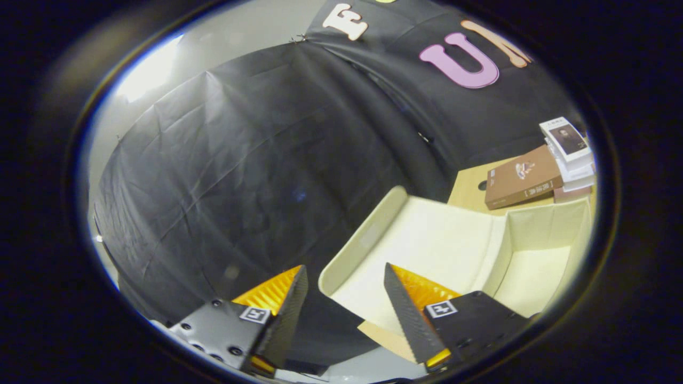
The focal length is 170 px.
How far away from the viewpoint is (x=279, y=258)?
0.496 meters

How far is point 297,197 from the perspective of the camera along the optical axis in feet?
1.775

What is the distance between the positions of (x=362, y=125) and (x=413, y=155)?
0.281m

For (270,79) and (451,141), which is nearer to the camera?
(270,79)

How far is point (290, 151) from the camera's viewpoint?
1.798ft

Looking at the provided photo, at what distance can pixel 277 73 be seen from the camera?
55.1 centimetres

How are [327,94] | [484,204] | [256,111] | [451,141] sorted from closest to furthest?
[484,204], [256,111], [327,94], [451,141]

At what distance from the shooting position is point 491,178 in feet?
1.462

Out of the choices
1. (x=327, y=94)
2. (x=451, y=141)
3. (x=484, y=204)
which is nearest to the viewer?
(x=484, y=204)

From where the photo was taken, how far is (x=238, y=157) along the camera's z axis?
0.481 m

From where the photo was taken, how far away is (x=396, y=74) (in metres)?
0.634

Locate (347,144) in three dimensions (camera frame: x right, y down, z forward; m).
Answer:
(0.008, -0.237, 0.635)

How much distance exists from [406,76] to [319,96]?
1.480ft

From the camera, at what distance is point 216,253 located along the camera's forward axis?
0.417 m

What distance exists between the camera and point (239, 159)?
1.579 feet

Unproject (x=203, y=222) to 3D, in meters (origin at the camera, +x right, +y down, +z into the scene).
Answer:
(-0.447, 0.086, 0.411)

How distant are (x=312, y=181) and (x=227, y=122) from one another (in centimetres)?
41.6

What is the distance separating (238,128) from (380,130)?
58.3cm

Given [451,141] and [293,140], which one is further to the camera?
[451,141]

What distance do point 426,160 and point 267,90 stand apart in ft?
2.594

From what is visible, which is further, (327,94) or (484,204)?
(327,94)

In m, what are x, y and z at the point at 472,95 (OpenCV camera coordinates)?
(0.561, -0.525, 0.475)

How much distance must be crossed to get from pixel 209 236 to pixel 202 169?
251mm
